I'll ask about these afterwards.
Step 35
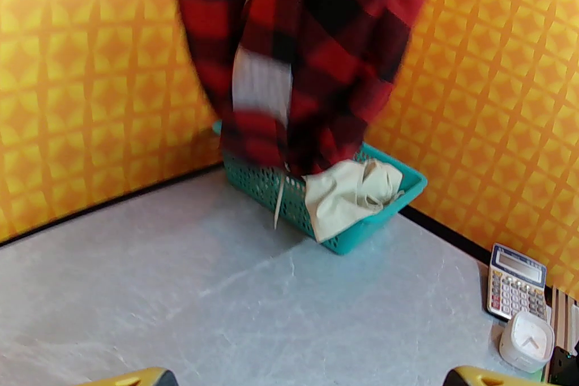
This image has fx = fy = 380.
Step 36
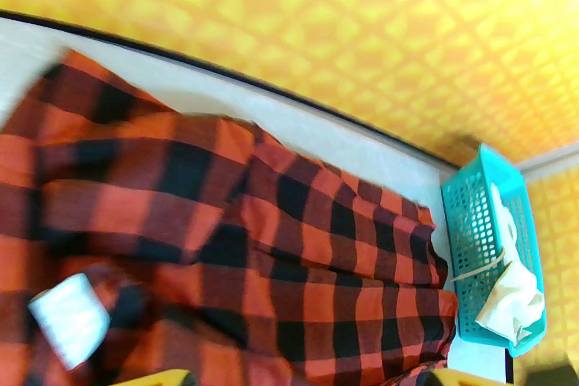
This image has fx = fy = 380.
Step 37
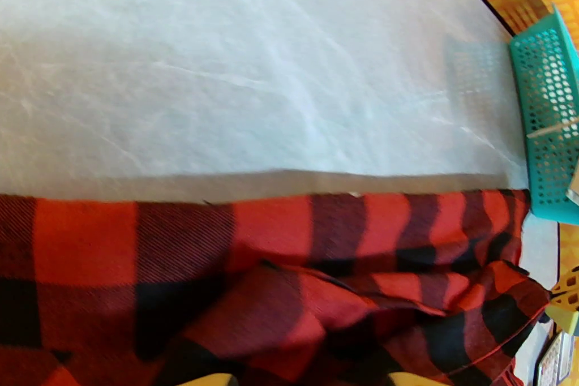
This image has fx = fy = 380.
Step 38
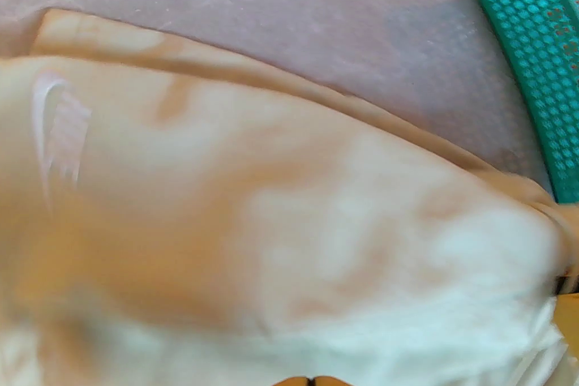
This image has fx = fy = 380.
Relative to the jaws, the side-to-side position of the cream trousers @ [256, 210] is one centimetre left.
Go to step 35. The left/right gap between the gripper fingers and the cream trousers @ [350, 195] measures nine centimetres right.
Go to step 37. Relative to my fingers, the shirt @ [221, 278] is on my left.
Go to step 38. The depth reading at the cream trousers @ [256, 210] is fifteen centimetres.
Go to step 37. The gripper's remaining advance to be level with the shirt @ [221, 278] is five centimetres.
